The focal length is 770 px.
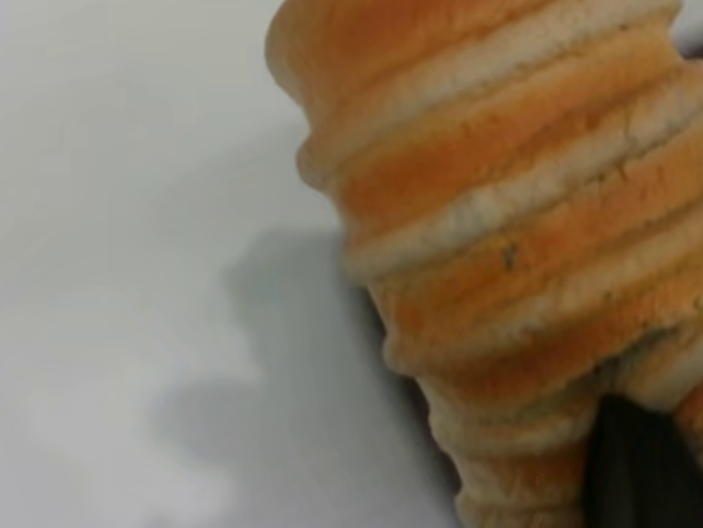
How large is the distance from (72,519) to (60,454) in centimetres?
2.7

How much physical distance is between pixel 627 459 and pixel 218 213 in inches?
10.88

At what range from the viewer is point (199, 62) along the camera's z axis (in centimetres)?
37.4

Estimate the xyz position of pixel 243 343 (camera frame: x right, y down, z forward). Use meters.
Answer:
(-0.048, 0.035, 0.343)

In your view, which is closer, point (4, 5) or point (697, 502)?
point (697, 502)

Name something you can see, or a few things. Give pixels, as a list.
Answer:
- long bread (531, 241)

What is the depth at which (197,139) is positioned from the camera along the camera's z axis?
1.195 ft

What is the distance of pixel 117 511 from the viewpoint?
320 millimetres

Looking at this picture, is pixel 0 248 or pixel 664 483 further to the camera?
pixel 0 248

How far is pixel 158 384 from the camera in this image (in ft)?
1.098

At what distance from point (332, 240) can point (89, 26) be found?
0.502 feet

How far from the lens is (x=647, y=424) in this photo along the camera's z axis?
0.368 feet

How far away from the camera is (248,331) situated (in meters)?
0.345

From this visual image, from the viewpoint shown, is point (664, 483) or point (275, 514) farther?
point (275, 514)

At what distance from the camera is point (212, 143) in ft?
1.196

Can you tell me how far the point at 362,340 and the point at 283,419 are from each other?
0.163 ft

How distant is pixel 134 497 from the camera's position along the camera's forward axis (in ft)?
1.058

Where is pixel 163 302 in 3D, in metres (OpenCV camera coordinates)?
(-0.083, 0.017, 0.344)
